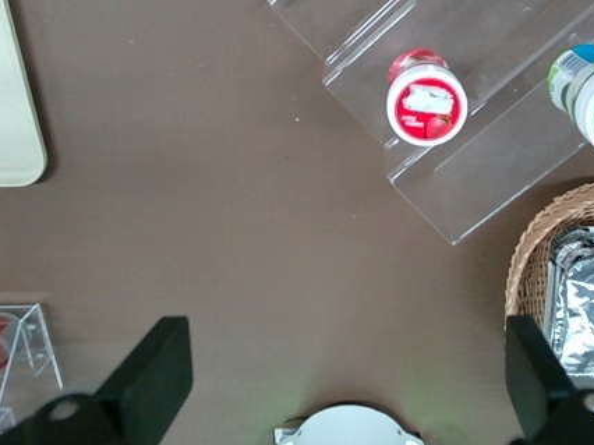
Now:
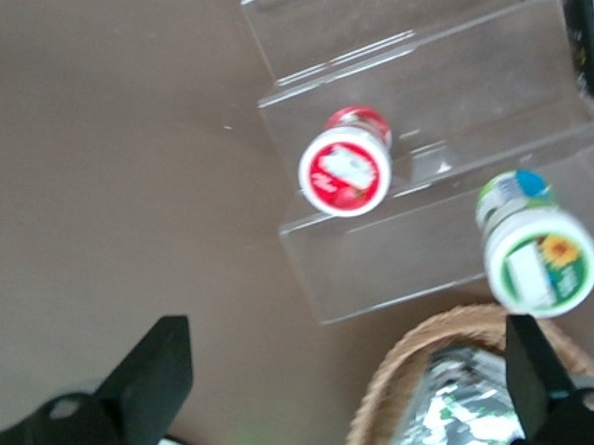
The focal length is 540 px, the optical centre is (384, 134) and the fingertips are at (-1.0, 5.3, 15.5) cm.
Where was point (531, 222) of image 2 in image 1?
out of view
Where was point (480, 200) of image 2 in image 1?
[550, 84]
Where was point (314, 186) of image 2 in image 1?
[406, 127]
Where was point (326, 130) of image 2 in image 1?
[394, 79]
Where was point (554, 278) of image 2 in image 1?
out of view
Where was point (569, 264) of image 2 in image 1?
out of view
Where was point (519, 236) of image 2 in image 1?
out of view
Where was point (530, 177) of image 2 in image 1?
[586, 48]
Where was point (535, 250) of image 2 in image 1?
out of view
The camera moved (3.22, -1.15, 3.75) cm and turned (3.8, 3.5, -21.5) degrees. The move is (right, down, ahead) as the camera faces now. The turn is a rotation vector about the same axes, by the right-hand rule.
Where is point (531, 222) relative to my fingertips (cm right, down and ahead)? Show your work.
Same point in image 1: out of view, so can't triangulate
Depth by eye ~ 27.1 cm
Right of the camera = (x - centre x) * depth / focal length = (531 - 384) * 27.1 / 540 = 7.4 cm
Down from the camera = (y - centre y) * depth / focal length = (222 - 134) * 27.1 / 540 = 4.4 cm
From the fingertips = (right, down, depth) - fingertips = (7.4, 4.4, 27.1) - (-1.0, 5.3, 15.5) = (8.4, -0.9, 11.6) cm
If I closed now, would that point be between the fingertips? no
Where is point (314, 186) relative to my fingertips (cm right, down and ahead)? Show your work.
Same point in image 1: (406, 127)
Lens distortion: small
Corrected for the turn = (406, 127) rotated by (-3.8, -3.5, 21.5) degrees = (368, 164)
Parallax in x = 368 - 314 = 54 px
Pixels from centre = 368 - 384 = -16 px
Depth = (focal length * move right - pixels from centre * move ahead) / parallax = (540 * 3.22 - (-16) * 3.75) / 54 = (1738.8 - (-60)) / 54 = 1798.8 / 54 = 33.3 cm
Right of the camera = (x - centre x) * depth / focal length = (314 - 384) * 33.3 / 540 = -4.3 cm
Down from the camera = (y - centre y) * depth / focal length = (186 - 134) * 33.3 / 540 = 3.2 cm
From the fingertips = (right, down, depth) - fingertips = (-4.3, 3.2, 33.3) - (-1.0, 5.3, 15.5) = (-3.3, -2.1, 17.8) cm
If I closed now, would that point be between the fingertips? no
